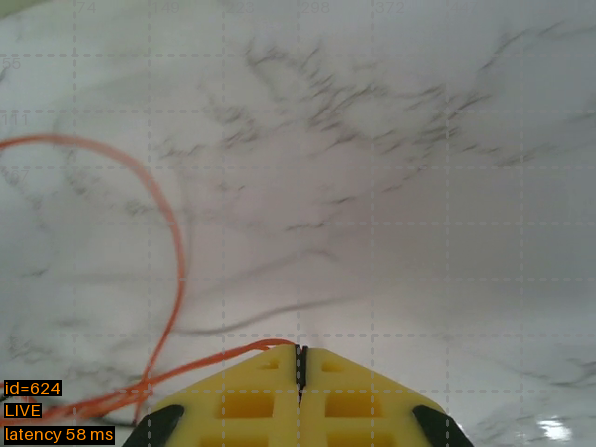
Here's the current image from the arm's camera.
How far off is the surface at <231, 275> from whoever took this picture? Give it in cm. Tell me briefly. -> 15.0 cm, roughly.
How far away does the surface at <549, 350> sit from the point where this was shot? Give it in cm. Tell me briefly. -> Depth: 12.2 cm.
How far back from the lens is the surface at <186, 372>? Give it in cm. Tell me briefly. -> About 15.6 cm.
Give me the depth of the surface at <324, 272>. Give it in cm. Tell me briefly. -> About 14.1 cm.
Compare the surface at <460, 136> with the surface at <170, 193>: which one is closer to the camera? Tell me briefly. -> Pretty sure it's the surface at <460, 136>.
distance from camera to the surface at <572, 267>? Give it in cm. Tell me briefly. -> About 12.0 cm from the camera.
